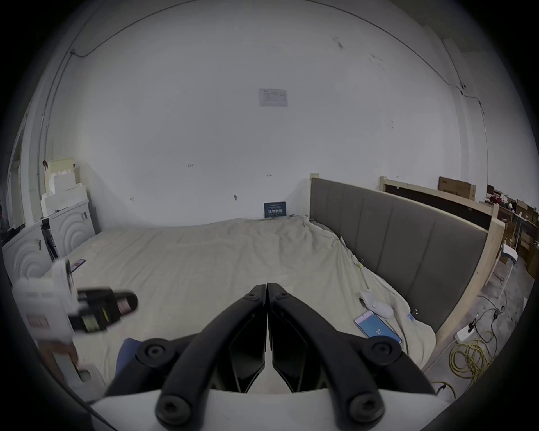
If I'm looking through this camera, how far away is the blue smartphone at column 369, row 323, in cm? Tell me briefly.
32.2cm or so.

